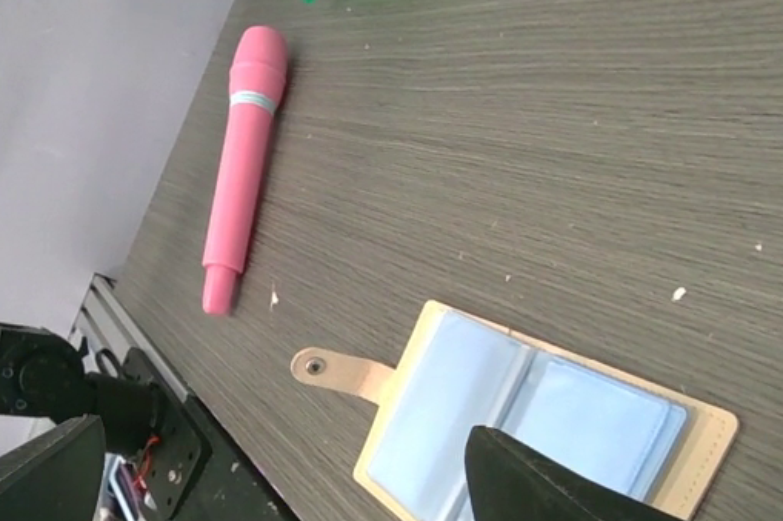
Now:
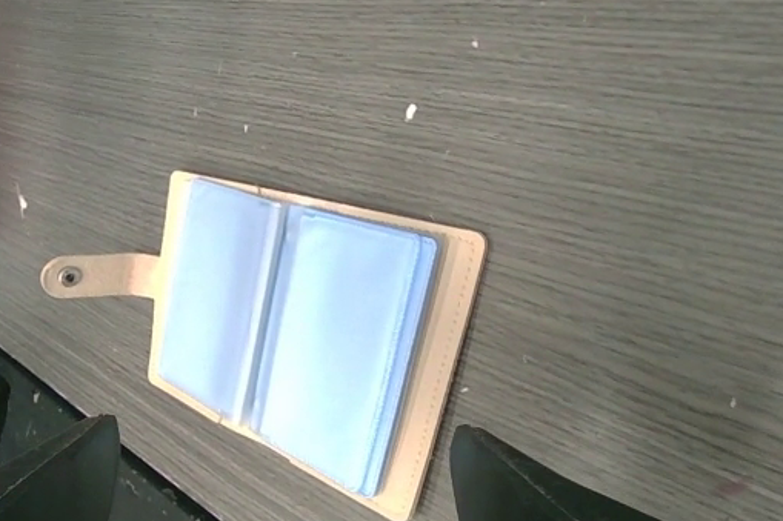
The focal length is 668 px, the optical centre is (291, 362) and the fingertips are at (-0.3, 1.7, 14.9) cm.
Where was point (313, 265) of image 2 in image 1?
[551, 407]
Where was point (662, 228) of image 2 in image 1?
out of view
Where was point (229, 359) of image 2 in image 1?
[443, 475]
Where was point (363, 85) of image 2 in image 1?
[634, 262]
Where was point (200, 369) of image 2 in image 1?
[410, 478]
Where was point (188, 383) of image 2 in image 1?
[394, 487]
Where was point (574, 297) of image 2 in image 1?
out of view
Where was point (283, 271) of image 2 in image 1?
[518, 406]
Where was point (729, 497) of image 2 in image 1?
out of view
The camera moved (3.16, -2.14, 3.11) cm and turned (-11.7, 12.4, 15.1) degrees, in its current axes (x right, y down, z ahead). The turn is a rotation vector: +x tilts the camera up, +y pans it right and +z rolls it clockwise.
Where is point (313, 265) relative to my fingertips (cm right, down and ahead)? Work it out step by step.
Same point in image 1: (551, 407)
Lens distortion: small
Without the rotation = (551, 407) rotated by (11.7, -12.4, -15.1) degrees = (384, 224)
Disparity in x = 384 − 313 = 71 px
Pixels from centre = 384 − 291 = 93 px
Depth = (focal length × move right − pixels from centre × move ahead) / disparity = (668 × 3.16 − 93 × 3.11) / 71 = (2110.88 − 289.23) / 71 = 1821.65 / 71 = 25.7 cm
Right of the camera = (x − centre x) × depth / focal length = (313 − 291) × 25.7 / 668 = 0.8 cm
Down from the camera = (y − centre y) × depth / focal length = (265 − 362) × 25.7 / 668 = -3.7 cm
From the fingertips = (right, down, depth) − fingertips = (0.8, -3.7, 25.7) − (-0.3, 1.7, 14.9) = (1.1, -5.4, 10.8) cm
Between the fingers? no
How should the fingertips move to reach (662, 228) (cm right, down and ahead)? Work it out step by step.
Same point in image 1: out of view, so can't triangulate
Estimated depth ≈ 17.9 cm
Right of the camera = (x − centre x) × depth / focal length = (662 − 291) × 17.9 / 668 = 9.9 cm
Down from the camera = (y − centre y) × depth / focal length = (228 − 362) × 17.9 / 668 = -3.6 cm
From the fingertips = (right, down, depth) − fingertips = (9.9, -3.6, 17.9) − (-0.3, 1.7, 14.9) = (10.2, -5.3, 3.0) cm
Between the fingers? no
